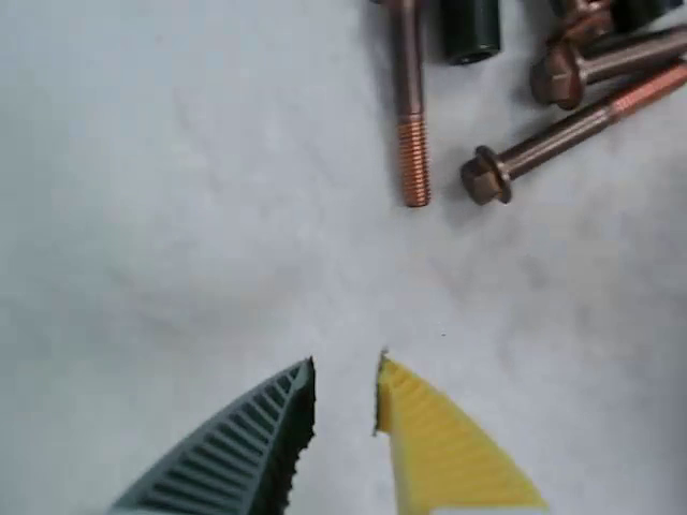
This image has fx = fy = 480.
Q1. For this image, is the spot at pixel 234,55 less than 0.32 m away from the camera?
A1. yes

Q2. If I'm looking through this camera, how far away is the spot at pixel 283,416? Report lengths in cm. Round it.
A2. about 10 cm

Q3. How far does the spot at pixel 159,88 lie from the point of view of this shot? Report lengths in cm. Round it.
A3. about 18 cm

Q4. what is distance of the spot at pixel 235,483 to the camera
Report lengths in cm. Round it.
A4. about 8 cm

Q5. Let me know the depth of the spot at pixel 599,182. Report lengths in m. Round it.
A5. about 0.17 m

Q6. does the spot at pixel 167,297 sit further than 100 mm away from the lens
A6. yes

